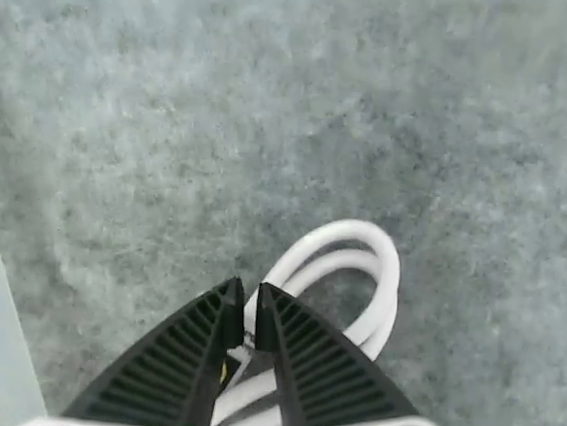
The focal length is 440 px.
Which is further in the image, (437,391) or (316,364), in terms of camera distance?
(437,391)

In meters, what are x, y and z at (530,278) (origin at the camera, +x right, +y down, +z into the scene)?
(0.076, 0.020, 0.135)

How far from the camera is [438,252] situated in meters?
0.137

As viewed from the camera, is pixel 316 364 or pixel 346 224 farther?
pixel 346 224

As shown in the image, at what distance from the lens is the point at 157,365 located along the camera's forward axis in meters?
0.093

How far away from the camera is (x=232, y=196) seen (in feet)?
0.467

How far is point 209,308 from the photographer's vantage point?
113 mm

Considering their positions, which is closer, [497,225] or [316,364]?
[316,364]

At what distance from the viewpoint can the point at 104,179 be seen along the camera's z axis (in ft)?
0.476

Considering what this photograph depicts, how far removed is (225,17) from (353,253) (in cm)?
9.2

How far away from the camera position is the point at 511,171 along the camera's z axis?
0.140 m

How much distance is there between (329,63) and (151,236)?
0.082 metres

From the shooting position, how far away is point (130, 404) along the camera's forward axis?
83 millimetres

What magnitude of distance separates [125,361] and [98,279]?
0.183 ft

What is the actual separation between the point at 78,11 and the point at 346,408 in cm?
15.4

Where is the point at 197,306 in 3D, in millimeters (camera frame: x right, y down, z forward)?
(-22, 24, 112)

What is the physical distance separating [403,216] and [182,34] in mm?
97

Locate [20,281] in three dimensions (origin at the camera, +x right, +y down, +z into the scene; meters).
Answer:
(-0.085, 0.022, 0.141)

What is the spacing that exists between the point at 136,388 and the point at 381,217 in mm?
87

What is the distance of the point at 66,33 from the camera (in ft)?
0.505

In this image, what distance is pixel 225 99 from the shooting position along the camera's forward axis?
148mm
